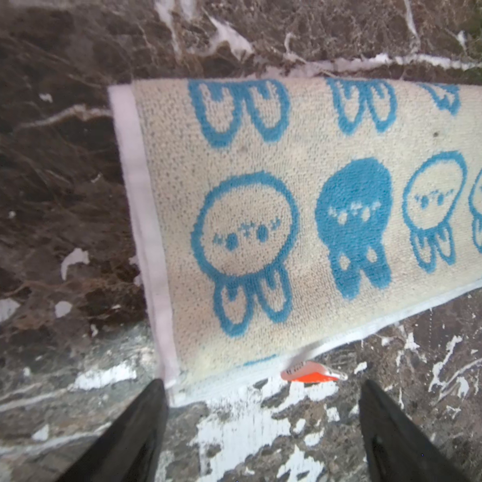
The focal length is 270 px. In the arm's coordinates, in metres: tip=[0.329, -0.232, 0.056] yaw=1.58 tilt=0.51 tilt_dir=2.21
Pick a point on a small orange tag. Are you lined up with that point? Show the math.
Small orange tag: at (311, 372)
Going straight down, the gripper lands at: (231, 353)
Offset right in the picture ≈ 0.051 m
Offset up in the picture ≈ -0.029 m
Picture right, in the arm's axes = (cos(yaw), sin(yaw)) = (cos(1.58), sin(1.58)) = (-0.009, 1.000)
Picture up, in the arm's axes = (-sin(yaw), cos(yaw)) = (-1.000, -0.009)
Move = offset right · picture right + offset up · picture up = 0.051 · (-0.009, 1.000) + (-0.029) · (-1.000, -0.009) = (0.029, 0.051) m
Target = tip + move = (0.329, -0.232) + (0.029, 0.051) = (0.358, -0.181) m
Length of the move = √(0.029² + 0.051²) = 0.059 m
Lined up (within 0.02 m)? 0.059 ≥ 0.02, so no
